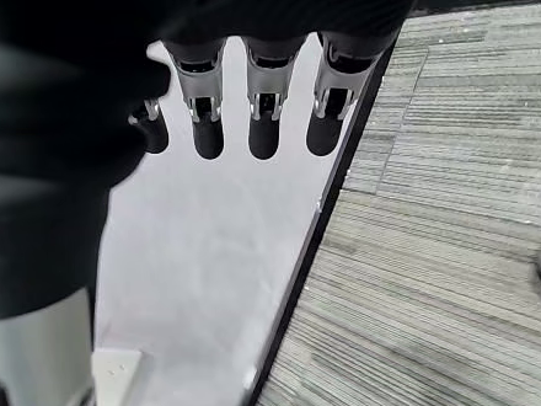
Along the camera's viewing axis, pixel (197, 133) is 18 cm out.
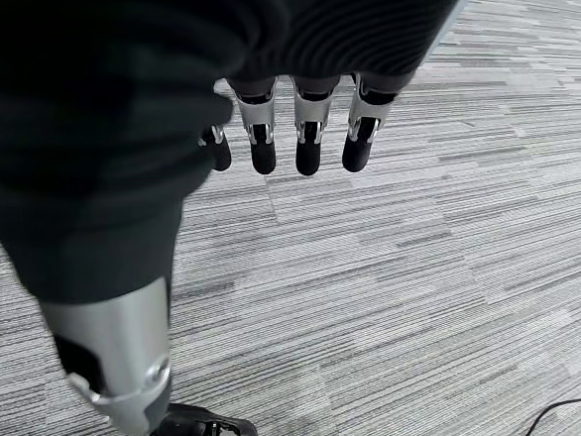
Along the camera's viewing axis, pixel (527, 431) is 62 cm out.
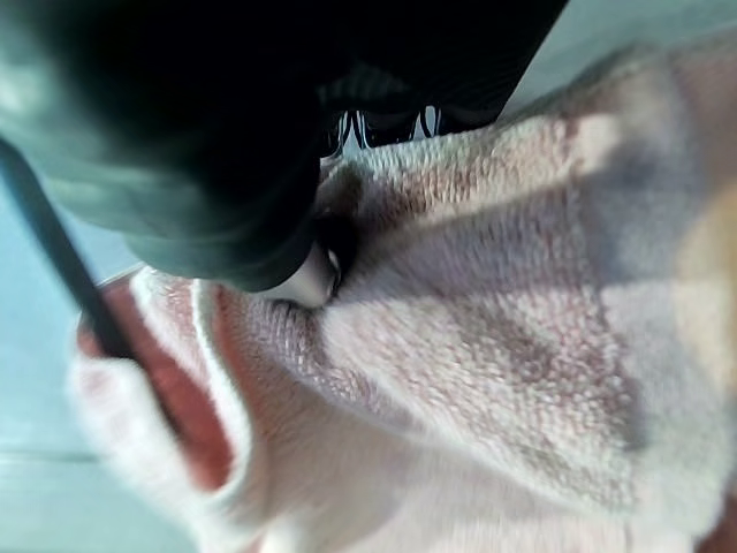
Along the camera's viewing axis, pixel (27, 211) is 17 cm out.
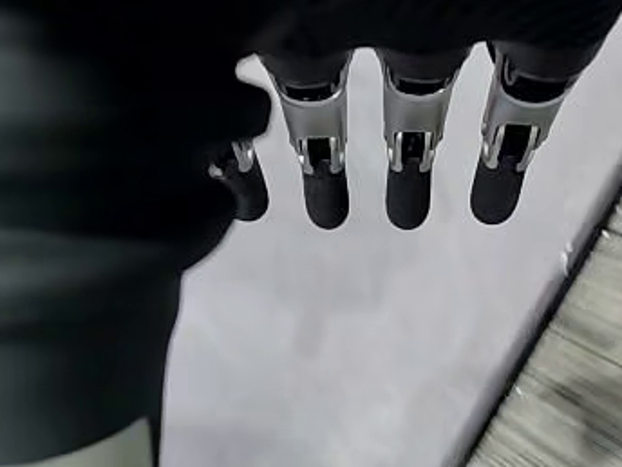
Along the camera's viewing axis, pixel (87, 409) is 7 cm out.
